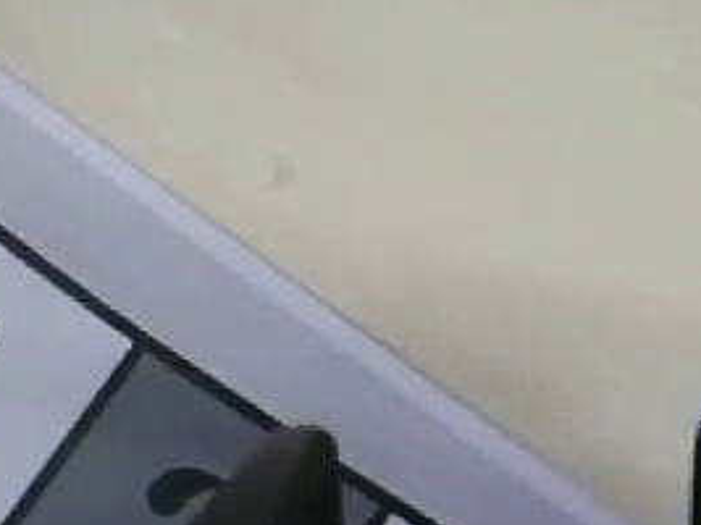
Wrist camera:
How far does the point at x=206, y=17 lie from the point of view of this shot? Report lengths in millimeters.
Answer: Roughly 210 millimeters from the viewpoint.
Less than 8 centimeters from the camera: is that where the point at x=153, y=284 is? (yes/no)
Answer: no
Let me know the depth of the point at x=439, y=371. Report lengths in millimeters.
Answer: 203 millimeters.
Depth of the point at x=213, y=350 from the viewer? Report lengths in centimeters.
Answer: About 20.6 centimeters from the camera.
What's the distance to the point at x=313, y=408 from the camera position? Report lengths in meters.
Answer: 0.204 meters.
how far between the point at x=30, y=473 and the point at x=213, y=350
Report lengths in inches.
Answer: Roughly 1.3 inches in a straight line.
